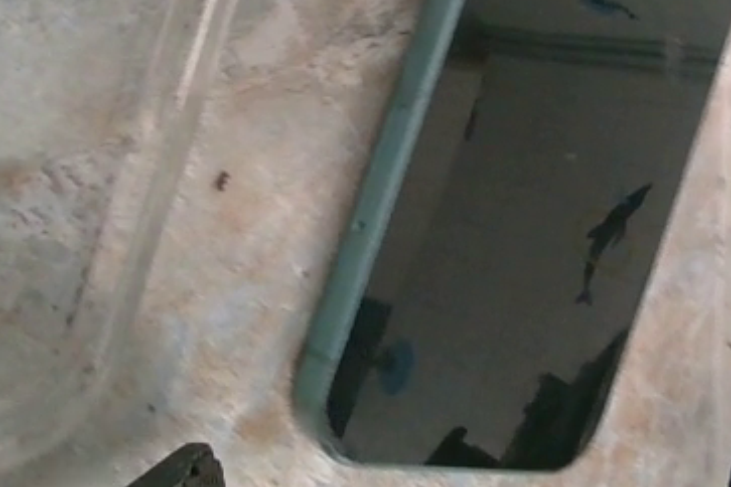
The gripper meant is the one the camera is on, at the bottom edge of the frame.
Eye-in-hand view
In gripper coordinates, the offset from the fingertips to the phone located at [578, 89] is 0.7 inches right, 1.2 inches up and 2.3 inches forward.
